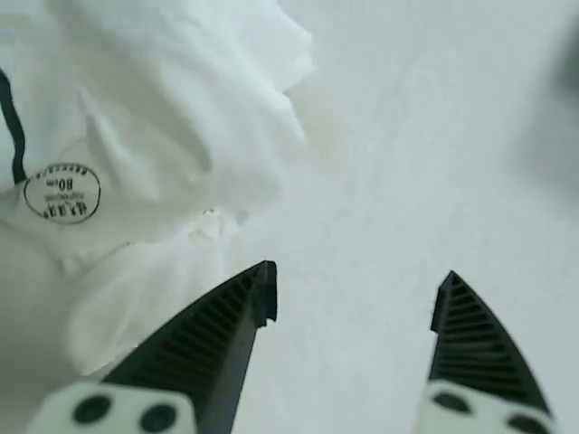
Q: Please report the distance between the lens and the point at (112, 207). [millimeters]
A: 184
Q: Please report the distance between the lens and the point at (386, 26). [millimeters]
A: 178
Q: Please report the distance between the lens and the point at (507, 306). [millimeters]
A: 203
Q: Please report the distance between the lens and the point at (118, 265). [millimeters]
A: 188
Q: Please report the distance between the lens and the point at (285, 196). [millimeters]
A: 188
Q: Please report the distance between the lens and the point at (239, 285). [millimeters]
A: 122
